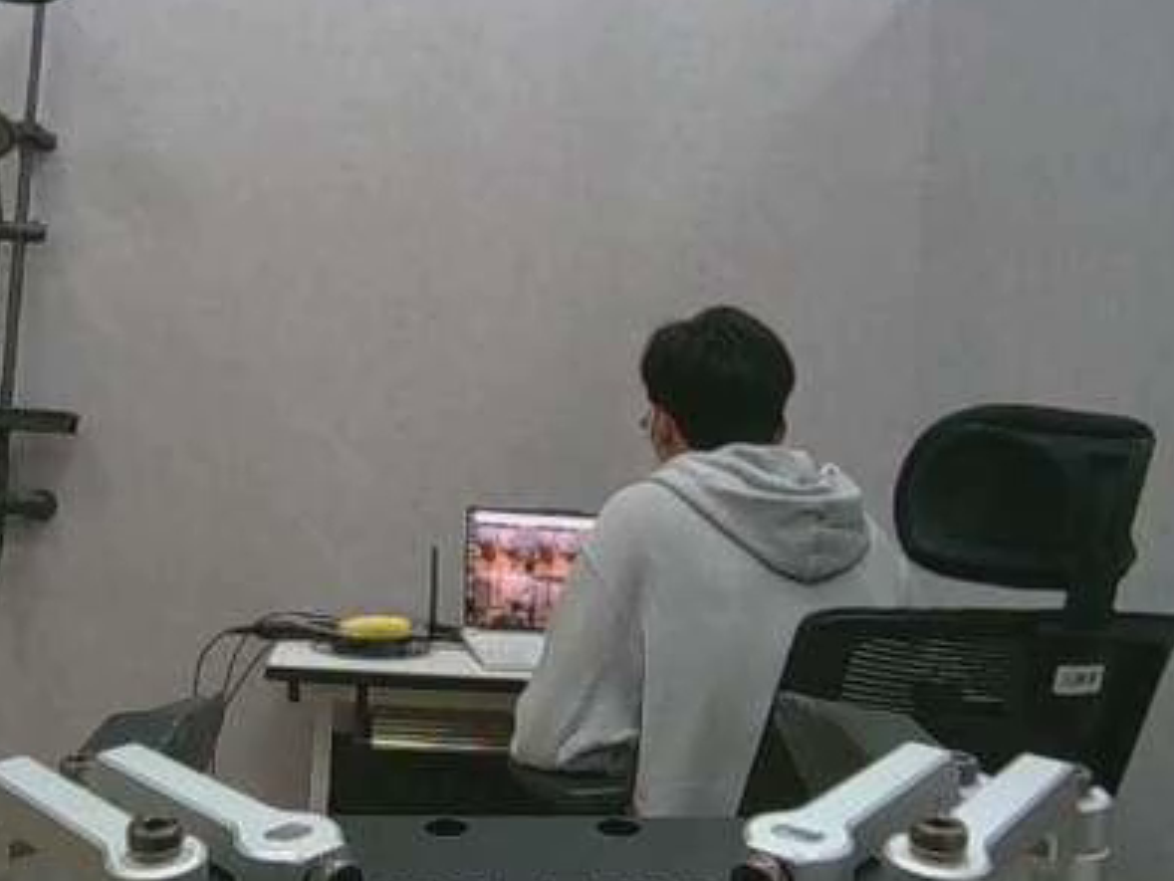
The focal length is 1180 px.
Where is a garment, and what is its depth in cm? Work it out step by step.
Pixel: (703, 565)
Opposite edges: (582, 765), (825, 466)
Size in the image = √((825 - 582)² + (765 - 466)²) = 385 px
True size ≈ 43.8 cm
Distance = focal length × true size / size in the image = 1180 × 43.8 / 385 = 134.2 cm
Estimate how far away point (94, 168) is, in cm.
223.6
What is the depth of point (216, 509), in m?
2.23
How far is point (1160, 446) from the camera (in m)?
1.56
